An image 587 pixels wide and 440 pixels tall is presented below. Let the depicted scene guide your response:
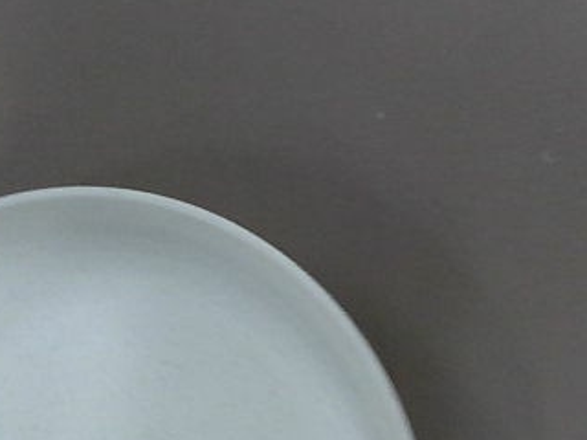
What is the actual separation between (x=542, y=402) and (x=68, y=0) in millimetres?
200

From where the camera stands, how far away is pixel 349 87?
0.27 meters

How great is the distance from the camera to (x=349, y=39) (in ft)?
0.88

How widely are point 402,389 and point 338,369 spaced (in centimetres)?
2.3

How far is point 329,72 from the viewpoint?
27.0 cm

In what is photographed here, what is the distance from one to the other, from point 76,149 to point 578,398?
0.582 feet

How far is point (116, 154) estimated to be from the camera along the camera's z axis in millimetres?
281

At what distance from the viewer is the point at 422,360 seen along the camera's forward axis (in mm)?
261

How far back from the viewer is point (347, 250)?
26.6 centimetres

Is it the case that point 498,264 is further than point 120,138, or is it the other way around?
point 120,138

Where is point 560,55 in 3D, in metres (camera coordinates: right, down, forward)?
(0.083, -0.051, 0.257)

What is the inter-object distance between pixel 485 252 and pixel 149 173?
0.11 m

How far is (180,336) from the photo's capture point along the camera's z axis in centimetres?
27.0

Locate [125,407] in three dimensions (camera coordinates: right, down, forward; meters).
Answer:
(-0.052, 0.059, 0.273)

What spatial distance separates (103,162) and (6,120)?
3.7 cm

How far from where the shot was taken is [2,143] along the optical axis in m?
0.29

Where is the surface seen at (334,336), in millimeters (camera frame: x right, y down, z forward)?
(12, 34, 249)

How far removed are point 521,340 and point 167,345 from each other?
11.0 centimetres

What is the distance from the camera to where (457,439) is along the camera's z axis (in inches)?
10.16

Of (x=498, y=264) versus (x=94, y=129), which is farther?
(x=94, y=129)
